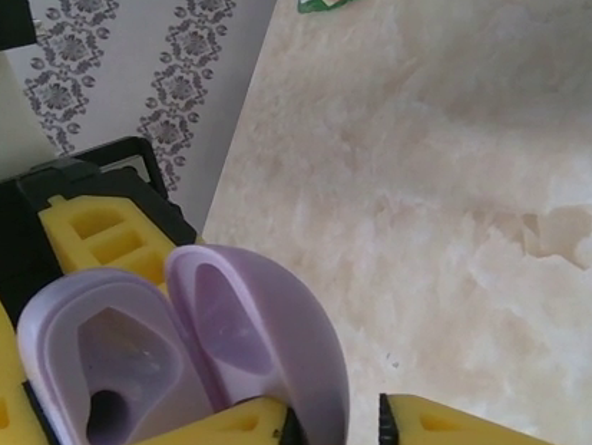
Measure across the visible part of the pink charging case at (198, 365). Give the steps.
True span ≈ 5.0 cm
Opposite edges: (17, 326), (349, 399)
Span in the image = √((349 − 17)² + (399 − 326)²) = 340 px
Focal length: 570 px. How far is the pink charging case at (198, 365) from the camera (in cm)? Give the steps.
Depth = focal length × true span ÷ span in the image = 570 × 5.0 ÷ 340 = 8.4 cm
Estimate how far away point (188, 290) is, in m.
0.088
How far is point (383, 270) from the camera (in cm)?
37.1
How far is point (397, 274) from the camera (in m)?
0.358
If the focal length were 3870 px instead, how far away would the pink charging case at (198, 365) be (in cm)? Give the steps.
Depth = focal length × true span ÷ span in the image = 3870 × 5.0 ÷ 340 = 56.9 cm
